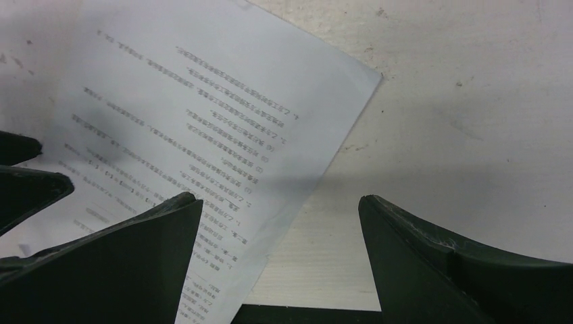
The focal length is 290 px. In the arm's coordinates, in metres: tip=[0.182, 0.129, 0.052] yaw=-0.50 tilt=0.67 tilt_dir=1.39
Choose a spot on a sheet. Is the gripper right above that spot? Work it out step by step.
Sheet: pixel (211, 101)
Spot straight below the gripper: (298, 170)
Error right in the picture ≈ -0.063 m
Error up in the picture ≈ 0.045 m
Picture right, in the arm's axes = (cos(yaw), sin(yaw)) = (cos(-0.50), sin(-0.50)) = (0.878, -0.479)
Picture up, in the arm's axes = (-sin(yaw), cos(yaw)) = (0.479, 0.878)
Move = error right · picture right + error up · picture up = -0.063 · (0.878, -0.479) + 0.045 · (0.479, 0.878) = (-0.034, 0.070) m
Goal = tip + move = (0.182, 0.129) + (-0.034, 0.070) = (0.148, 0.199) m
Length of the move = √((-0.034)² + 0.070²) = 0.078 m
Lined up (within 0.02 m)? 0.078 ≥ 0.02, so no
